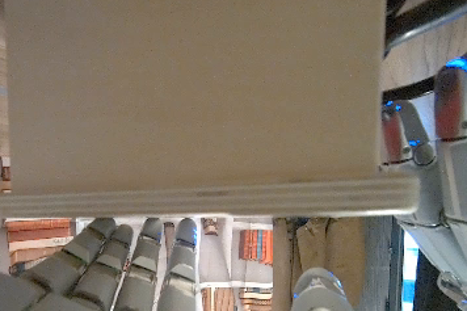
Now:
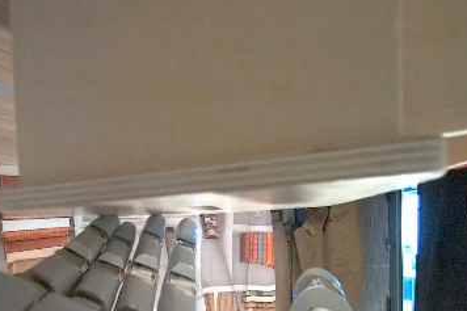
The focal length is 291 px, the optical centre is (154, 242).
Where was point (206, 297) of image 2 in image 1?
[203, 291]
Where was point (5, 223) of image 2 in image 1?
hidden
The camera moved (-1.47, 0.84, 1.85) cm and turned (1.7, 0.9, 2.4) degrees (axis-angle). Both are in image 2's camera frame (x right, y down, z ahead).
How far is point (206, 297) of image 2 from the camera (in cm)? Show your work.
Same point in image 1: (203, 291)
Lens distortion: small
Without the rotation = (203, 291) rotated by (-1.7, -0.9, -2.4) degrees = (201, 298)
Disparity in x = 201 - 206 = -5 px, too small to triangulate
Depth by eye ≈ 97.4 cm
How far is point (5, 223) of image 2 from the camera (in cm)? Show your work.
Same point in image 1: hidden, so can't triangulate
Depth by eye ≈ 51.6 cm
